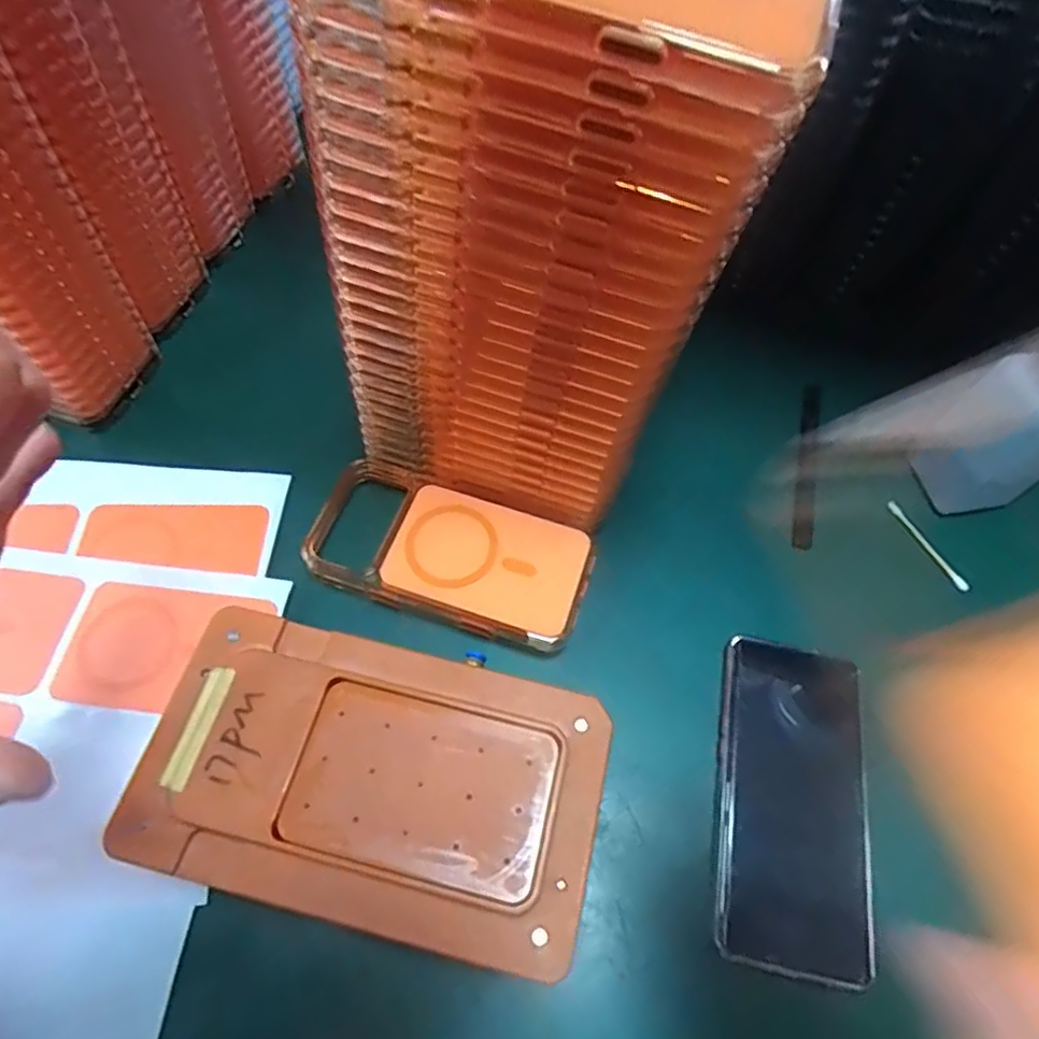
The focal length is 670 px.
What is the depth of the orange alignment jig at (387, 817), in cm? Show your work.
Edge pixels: (154, 729), (593, 847)
Physical size ≈ 19.8 cm
Apparent size = √((593 − 154)² + (847 − 729)²) = 455 px
Depth = focal length × physical size ÷ apparent size = 670 × 19.8 ÷ 455 = 29.2 cm
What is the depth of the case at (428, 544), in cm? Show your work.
Edge pixels: (319, 511), (579, 601)
Physical size ≈ 16.4 cm
Apparent size = √((579 − 319)² + (601 − 511)²) = 275 px
Depth = focal length × physical size ÷ apparent size = 670 × 16.4 ÷ 275 = 40.0 cm
